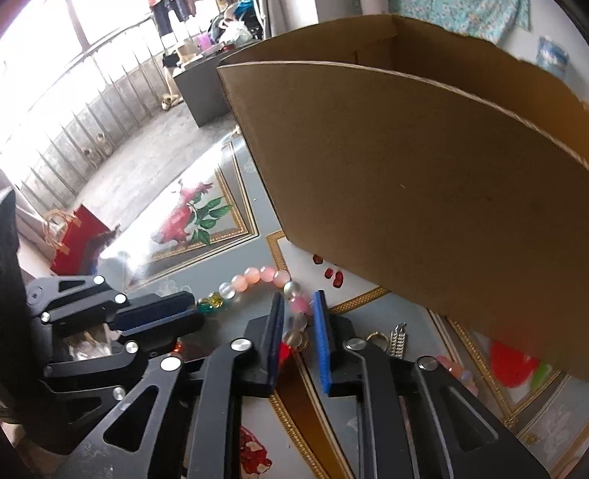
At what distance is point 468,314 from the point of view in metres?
0.089

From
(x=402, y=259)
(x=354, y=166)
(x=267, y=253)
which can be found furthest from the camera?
(x=267, y=253)

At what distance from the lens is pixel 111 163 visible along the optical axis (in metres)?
1.437

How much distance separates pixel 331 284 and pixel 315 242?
2.6 cm

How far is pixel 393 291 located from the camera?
11.9cm

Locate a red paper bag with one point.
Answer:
[76, 237]

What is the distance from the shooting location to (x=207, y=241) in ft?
0.550

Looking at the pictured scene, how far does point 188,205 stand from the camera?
19.3cm

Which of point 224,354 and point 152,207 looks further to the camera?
point 152,207

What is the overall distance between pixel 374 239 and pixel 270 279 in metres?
0.067

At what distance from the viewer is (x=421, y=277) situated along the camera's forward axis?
0.092 metres

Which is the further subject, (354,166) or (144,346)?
(144,346)

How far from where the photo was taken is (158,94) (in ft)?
5.028

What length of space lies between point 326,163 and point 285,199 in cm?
4.0

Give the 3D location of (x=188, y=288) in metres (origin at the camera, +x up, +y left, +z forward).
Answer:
(-0.034, 0.074, 0.149)

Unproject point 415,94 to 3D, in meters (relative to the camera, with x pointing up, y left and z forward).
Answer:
(0.029, -0.024, 0.036)

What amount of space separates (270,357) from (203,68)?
134.7 centimetres

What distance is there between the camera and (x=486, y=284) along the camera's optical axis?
0.067 metres
